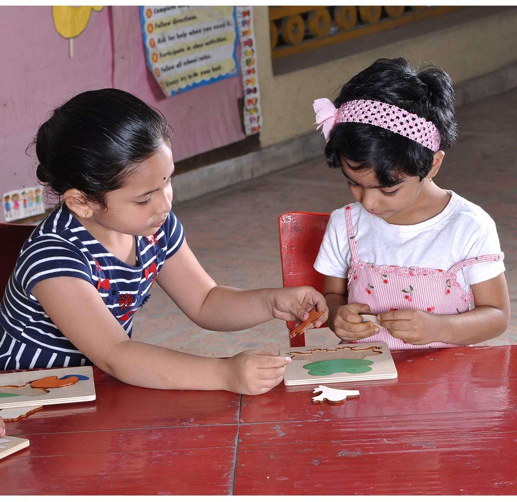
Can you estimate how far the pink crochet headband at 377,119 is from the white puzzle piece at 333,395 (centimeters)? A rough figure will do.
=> 42cm.
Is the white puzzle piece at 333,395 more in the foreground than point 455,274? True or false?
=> True.
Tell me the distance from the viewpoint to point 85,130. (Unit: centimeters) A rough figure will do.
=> 151cm.
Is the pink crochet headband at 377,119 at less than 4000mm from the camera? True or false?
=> True.
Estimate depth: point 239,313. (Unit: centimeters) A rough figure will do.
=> 171cm.
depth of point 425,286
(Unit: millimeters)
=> 1697mm.
